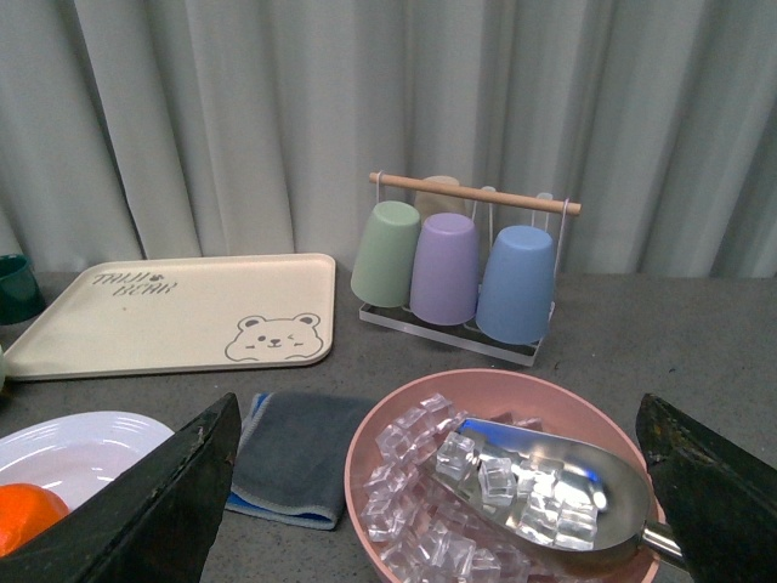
Input: Do I correct left or right to get aligned with the pink bowl at column 487, row 394?
Output: right
Input: How far must I push the gripper forward so the fingertips line up with the pink bowl at column 487, row 394? Give it in millimetres.
Output: 229mm
